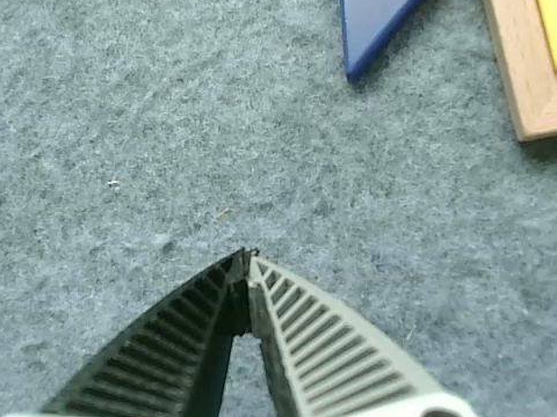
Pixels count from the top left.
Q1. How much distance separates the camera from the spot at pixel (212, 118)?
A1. 152 mm

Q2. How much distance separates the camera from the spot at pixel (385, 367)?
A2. 89 mm

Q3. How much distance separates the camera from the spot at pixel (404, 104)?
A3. 138 mm

